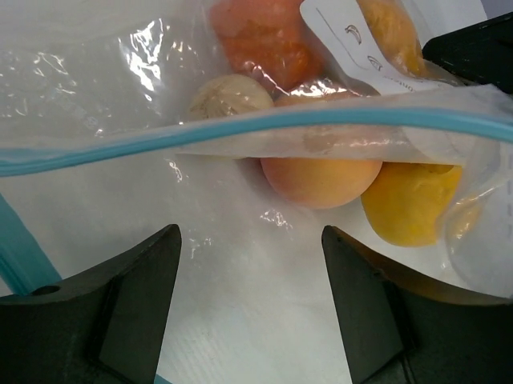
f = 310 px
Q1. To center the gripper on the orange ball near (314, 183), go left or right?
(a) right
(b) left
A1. (a)

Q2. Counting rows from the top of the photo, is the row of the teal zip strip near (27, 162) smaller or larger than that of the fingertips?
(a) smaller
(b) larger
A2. (a)

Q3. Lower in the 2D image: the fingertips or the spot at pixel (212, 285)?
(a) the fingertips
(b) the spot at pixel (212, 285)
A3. (b)

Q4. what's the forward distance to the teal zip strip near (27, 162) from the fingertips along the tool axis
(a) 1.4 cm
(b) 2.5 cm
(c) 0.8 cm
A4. (b)

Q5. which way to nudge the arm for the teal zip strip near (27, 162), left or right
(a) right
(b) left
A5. (b)

